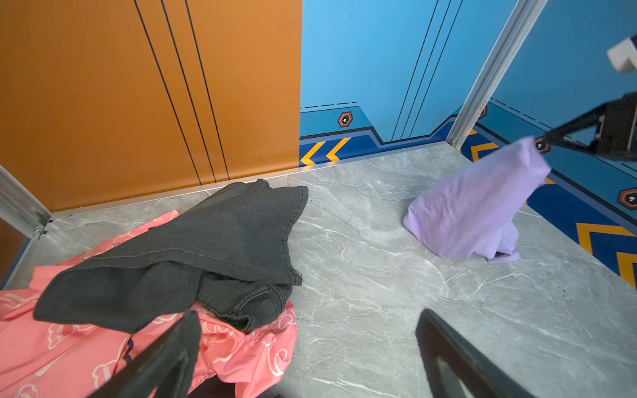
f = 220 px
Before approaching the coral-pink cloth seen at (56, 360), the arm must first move 29.1 cm to the left and 18.4 cm down.
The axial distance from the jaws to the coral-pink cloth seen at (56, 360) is 9.1 cm.
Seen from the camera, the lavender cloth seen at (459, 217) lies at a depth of 43.0 cm.
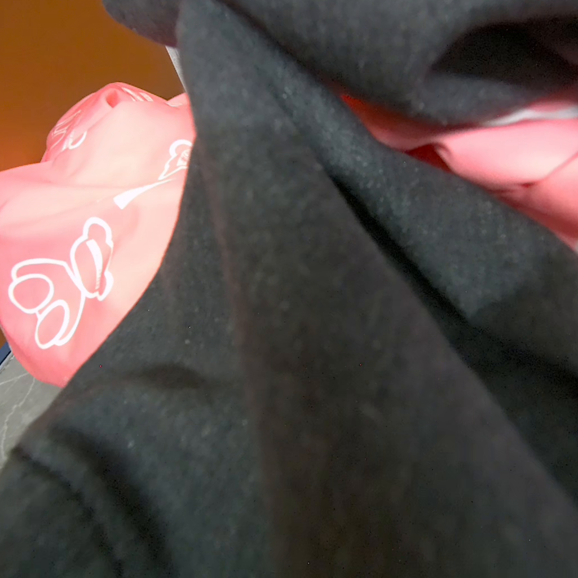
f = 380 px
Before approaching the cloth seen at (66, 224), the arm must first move 11.4 cm to the left and 1.8 cm up.
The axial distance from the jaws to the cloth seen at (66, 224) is 8.8 cm.
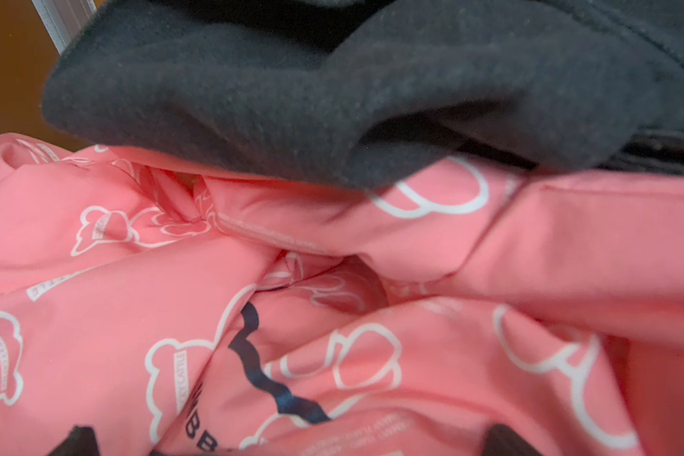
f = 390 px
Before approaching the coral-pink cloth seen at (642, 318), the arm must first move 6.3 cm to the right and 4.2 cm up.
